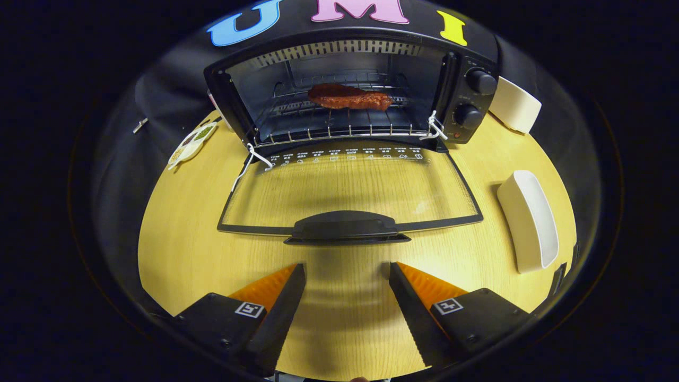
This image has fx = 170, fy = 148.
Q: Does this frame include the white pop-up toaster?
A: No.
Q: Is a toaster oven in the frame?
A: Yes.
